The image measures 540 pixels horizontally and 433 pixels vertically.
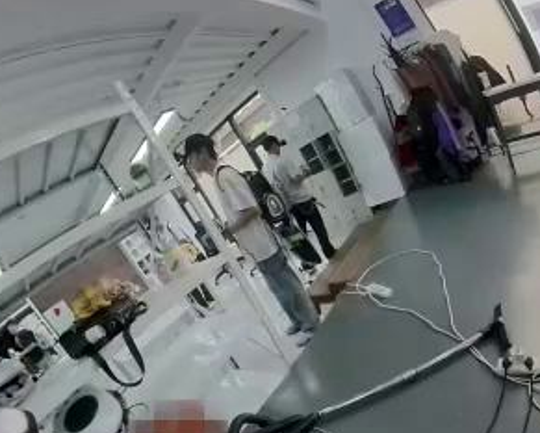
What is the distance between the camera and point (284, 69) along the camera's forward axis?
4311 mm

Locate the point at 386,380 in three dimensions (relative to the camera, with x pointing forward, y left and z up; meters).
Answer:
(1.057, -0.539, -0.658)

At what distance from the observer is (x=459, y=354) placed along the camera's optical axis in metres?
1.017

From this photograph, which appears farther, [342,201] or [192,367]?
[342,201]

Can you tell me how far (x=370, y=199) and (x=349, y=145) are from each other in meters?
0.765

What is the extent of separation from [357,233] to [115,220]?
297.6 centimetres

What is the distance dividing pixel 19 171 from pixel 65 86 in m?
1.719

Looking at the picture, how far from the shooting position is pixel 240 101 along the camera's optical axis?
503.7 centimetres

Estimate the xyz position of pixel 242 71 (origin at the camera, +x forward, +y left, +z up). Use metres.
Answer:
(4.615, 0.372, 2.351)

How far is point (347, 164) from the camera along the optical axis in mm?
4037

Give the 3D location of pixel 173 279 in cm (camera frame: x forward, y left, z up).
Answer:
(140.0, 50.7, -31.8)

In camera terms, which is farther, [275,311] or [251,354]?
[275,311]

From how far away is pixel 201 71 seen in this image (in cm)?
389.2

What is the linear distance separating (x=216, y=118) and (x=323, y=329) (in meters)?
4.682

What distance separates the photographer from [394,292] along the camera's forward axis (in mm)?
1710

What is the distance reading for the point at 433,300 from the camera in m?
1.458

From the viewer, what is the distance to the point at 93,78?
2.441 metres

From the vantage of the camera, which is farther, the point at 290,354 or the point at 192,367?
the point at 290,354

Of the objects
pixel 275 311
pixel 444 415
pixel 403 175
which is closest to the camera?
pixel 444 415

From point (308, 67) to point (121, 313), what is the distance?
4.205m

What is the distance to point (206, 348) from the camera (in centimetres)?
129.4

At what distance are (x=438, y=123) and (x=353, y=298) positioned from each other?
98.85 inches

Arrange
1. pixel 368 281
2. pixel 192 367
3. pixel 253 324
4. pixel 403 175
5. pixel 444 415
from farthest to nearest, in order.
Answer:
pixel 403 175 → pixel 368 281 → pixel 253 324 → pixel 192 367 → pixel 444 415
